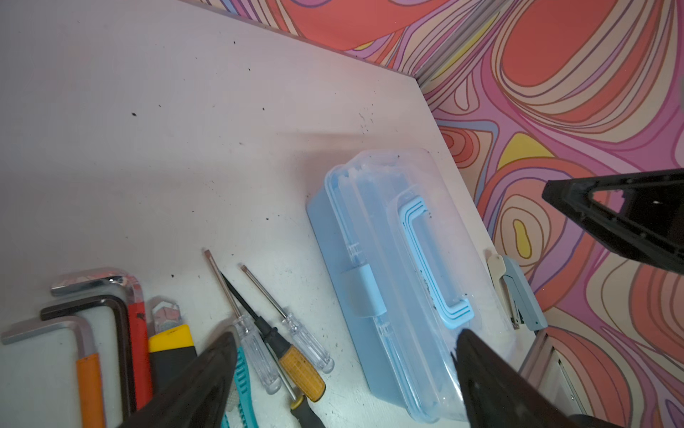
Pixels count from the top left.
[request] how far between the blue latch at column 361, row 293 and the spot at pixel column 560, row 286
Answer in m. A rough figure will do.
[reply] The blue latch at column 361, row 293 and the spot at pixel column 560, row 286 sit about 0.60 m from each other.
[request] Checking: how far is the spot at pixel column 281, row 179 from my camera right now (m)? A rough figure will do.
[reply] The estimated depth of the spot at pixel column 281, row 179 from the camera is 0.33 m.
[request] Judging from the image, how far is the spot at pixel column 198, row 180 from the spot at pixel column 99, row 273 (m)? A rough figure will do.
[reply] The distance separating the spot at pixel column 198, row 180 and the spot at pixel column 99, row 273 is roughly 0.11 m.
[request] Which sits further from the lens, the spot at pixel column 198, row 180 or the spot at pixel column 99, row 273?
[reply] Ranking the spot at pixel column 99, row 273 and the spot at pixel column 198, row 180 by depth, the farther comes out as the spot at pixel column 198, row 180.
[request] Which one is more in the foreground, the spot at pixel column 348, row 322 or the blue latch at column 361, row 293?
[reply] Weighing the spot at pixel column 348, row 322 against the blue latch at column 361, row 293 for camera distance, the nearer is the blue latch at column 361, row 293.
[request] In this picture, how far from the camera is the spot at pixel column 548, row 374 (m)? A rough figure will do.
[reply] The spot at pixel column 548, row 374 appears at a camera distance of 0.53 m.
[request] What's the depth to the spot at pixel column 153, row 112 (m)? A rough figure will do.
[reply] Relative to the camera, the spot at pixel column 153, row 112 sits at a depth of 0.27 m.
